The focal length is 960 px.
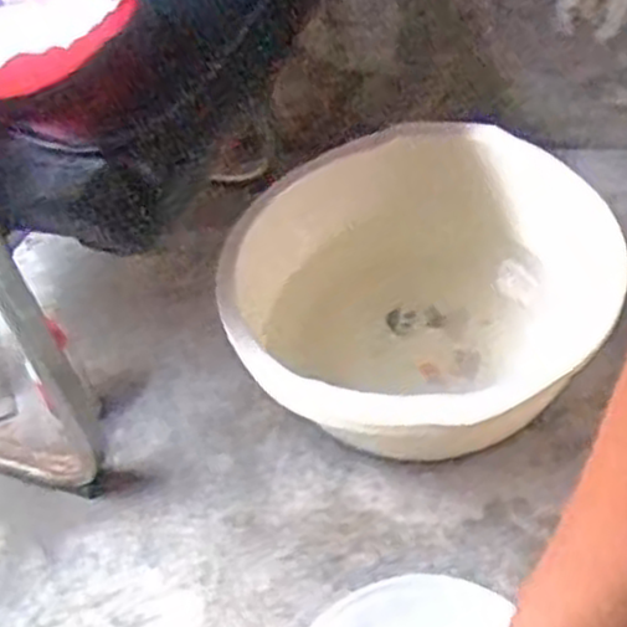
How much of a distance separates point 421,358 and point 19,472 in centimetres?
47.8

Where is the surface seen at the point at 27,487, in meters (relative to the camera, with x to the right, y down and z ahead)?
(-0.322, 0.195, 1.099)

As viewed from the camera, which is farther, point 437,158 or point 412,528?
point 437,158

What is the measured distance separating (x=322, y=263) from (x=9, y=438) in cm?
42.3

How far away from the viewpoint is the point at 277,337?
1.063 meters

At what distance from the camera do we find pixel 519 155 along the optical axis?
111.1 centimetres

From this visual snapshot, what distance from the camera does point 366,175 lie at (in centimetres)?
111.0

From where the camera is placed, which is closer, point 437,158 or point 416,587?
point 416,587

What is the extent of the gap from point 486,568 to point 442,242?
368 millimetres

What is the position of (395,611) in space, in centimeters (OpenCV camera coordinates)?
(6.3, 22.9, 75.5)

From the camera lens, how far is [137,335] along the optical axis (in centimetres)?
115.4

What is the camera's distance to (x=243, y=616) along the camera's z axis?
942 millimetres

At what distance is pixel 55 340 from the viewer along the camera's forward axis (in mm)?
1070

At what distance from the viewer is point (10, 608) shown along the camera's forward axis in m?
1.005

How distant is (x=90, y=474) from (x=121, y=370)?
0.125 m

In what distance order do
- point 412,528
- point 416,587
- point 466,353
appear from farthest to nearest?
1. point 466,353
2. point 412,528
3. point 416,587

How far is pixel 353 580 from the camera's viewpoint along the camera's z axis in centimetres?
95.0

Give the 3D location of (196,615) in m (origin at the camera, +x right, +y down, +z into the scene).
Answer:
(-0.113, 0.292, 0.952)

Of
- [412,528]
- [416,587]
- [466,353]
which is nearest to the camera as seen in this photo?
[416,587]

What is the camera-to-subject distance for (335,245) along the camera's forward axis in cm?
109.5

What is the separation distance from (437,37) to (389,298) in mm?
377

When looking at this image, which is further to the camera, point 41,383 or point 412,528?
point 41,383

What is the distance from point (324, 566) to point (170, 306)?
1.280ft
